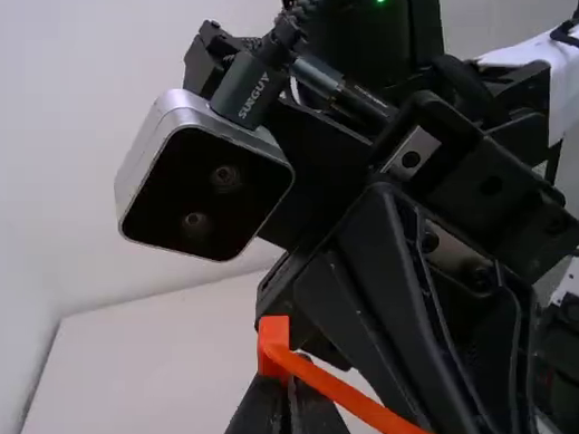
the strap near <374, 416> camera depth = 8.2 centimetres
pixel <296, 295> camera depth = 14.1 centimetres
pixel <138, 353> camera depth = 77.6 centimetres
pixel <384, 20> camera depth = 19.0 centimetres
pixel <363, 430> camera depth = 57.4 centimetres
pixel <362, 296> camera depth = 12.0 centimetres
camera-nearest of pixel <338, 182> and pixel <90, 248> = pixel <338, 182>
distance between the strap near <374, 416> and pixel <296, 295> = 6.2 centimetres
